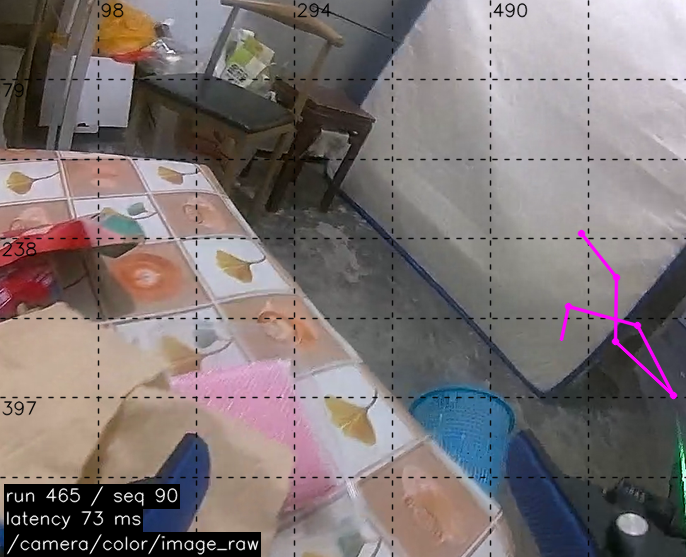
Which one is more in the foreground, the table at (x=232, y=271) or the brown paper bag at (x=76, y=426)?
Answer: the brown paper bag
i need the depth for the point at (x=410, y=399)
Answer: about 1.11 meters
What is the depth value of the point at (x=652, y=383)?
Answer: about 2.08 meters
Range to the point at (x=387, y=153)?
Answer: about 1.82 meters
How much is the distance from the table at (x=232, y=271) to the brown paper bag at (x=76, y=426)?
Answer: about 0.27 meters
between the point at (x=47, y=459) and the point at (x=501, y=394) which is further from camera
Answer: the point at (x=501, y=394)
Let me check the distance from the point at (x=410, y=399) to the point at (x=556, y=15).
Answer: about 1.52 meters
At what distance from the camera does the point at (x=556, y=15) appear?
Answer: about 1.31 meters
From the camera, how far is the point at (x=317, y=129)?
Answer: about 1.44 meters
